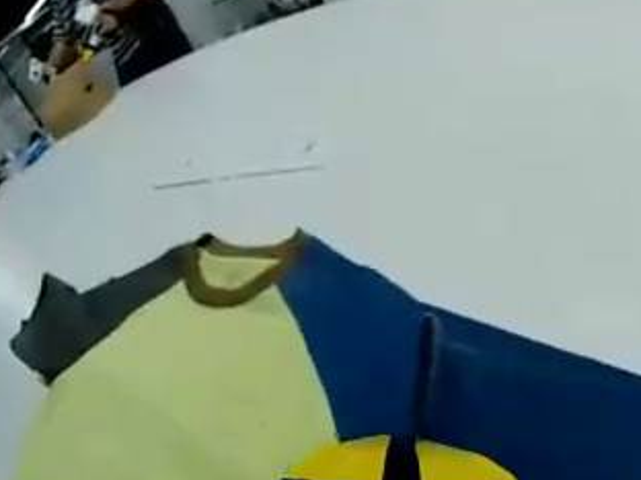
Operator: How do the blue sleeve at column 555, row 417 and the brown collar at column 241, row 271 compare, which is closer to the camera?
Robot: Between the blue sleeve at column 555, row 417 and the brown collar at column 241, row 271, the lens is nearest to the blue sleeve.
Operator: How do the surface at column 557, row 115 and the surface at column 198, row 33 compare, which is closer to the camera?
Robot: Between the surface at column 557, row 115 and the surface at column 198, row 33, the lens is nearest to the surface at column 557, row 115.
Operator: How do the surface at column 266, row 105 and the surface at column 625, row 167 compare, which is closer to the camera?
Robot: Between the surface at column 266, row 105 and the surface at column 625, row 167, the lens is nearest to the surface at column 625, row 167.
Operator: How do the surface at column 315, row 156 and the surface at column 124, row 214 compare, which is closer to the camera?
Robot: Between the surface at column 315, row 156 and the surface at column 124, row 214, the lens is nearest to the surface at column 315, row 156.
